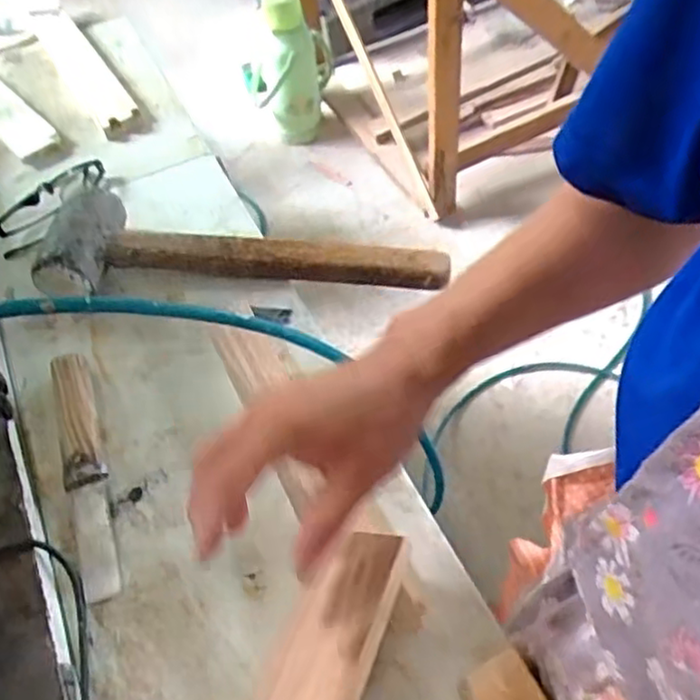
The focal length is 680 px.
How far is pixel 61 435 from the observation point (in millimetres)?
500

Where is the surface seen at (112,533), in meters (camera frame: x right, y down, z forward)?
(-0.164, 0.126, 0.470)

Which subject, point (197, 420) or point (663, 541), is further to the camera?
point (197, 420)

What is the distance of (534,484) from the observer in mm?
1237

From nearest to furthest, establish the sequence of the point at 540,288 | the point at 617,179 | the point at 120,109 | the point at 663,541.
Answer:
the point at 663,541 → the point at 617,179 → the point at 540,288 → the point at 120,109

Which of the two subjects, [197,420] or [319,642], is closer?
[319,642]

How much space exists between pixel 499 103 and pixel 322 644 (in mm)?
1631

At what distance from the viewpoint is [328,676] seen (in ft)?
1.19

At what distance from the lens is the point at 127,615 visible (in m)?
0.44

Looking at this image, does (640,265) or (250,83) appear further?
(250,83)

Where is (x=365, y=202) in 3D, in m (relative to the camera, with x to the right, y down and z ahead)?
(0.037, -0.342, 1.575)

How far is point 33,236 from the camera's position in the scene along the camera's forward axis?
64.7 centimetres

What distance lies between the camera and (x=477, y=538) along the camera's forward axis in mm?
1207

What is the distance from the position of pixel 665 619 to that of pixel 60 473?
0.42m

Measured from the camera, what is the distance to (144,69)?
834 millimetres

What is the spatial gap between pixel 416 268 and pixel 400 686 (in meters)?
0.32

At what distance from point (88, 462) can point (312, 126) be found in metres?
1.49

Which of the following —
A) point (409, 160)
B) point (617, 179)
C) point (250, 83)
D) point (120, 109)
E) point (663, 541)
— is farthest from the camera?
point (250, 83)

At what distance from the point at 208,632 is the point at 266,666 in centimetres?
4.7

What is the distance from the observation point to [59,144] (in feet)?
2.36

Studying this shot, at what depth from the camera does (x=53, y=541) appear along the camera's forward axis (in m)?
0.47

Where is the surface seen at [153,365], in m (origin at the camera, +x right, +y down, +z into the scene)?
(-0.162, 0.013, 0.559)
